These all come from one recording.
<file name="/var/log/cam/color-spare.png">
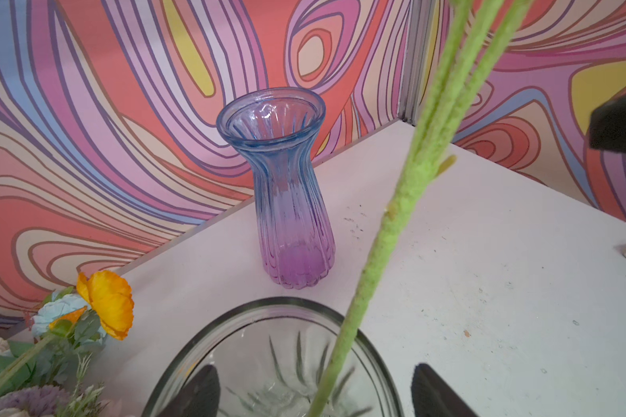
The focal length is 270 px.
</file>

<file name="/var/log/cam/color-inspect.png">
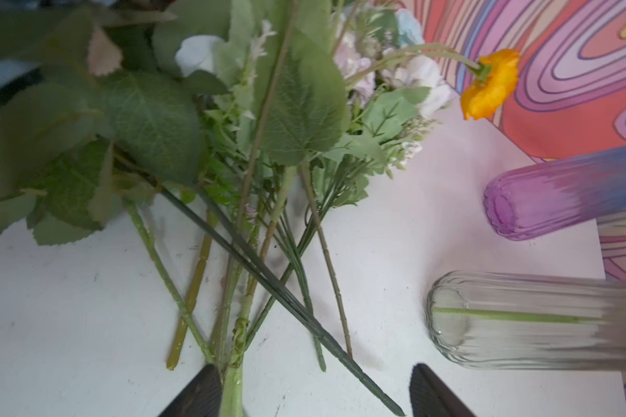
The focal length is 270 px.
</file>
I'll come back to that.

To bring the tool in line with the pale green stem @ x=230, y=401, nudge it left.
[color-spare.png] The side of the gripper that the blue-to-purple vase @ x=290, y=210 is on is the left.
